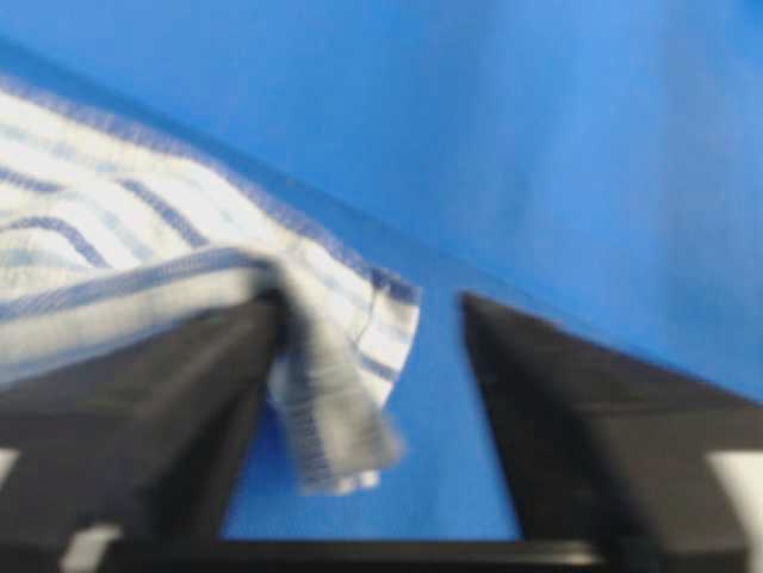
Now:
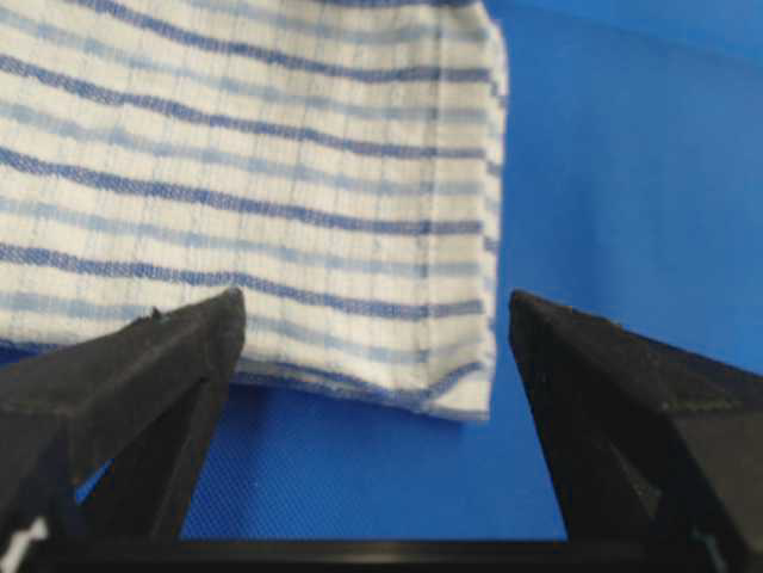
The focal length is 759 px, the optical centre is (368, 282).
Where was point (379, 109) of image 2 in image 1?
hidden
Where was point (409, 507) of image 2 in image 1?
out of view
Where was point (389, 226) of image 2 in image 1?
hidden
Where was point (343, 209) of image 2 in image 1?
hidden
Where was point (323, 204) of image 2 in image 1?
hidden
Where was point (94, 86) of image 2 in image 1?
out of view
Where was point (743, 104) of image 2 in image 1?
hidden
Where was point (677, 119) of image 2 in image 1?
hidden
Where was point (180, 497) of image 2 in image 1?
on the gripper
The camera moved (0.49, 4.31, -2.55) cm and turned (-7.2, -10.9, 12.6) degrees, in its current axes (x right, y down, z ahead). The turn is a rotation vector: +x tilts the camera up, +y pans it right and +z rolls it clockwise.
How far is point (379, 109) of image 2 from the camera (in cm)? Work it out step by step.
Same point in image 1: hidden, so can't triangulate
Depth: about 24.6 cm
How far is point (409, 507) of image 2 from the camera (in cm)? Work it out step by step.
Same point in image 1: out of view, so can't triangulate
Depth: about 21.3 cm
